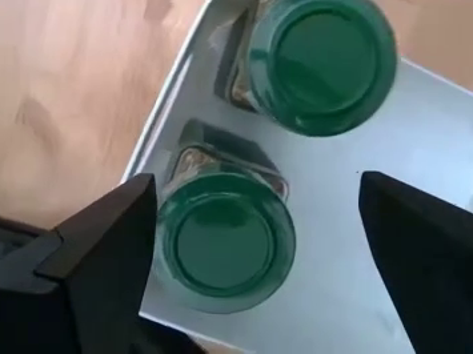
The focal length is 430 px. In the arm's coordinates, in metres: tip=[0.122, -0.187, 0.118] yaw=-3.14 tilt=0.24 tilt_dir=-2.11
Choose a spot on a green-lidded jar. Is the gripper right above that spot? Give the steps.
Green-lidded jar: pixel (225, 238)
Spot straight below the gripper: (239, 174)
Error right in the image ~ -0.004 m
Error up in the image ~ -0.019 m
Image right, in the arm's axes = (cos(yaw), sin(yaw)) = (cos(-3.14), sin(-3.14)) = (-1.000, -0.002)
Image up, in the arm's axes = (-sin(yaw), cos(yaw)) = (0.002, -1.000)
Move = error right * image right + error up * image up = -0.004 * (-1.000, -0.002) + (-0.019) * (0.002, -1.000) = (0.004, 0.019) m
Goal = tip + move = (0.122, -0.187) + (0.004, 0.019) = (0.126, -0.168) m
Length of the move = sqrt(0.004**2 + 0.019**2) = 0.019 m
Lined up (within 0.02 m)? 0.019 < 0.02, so yes
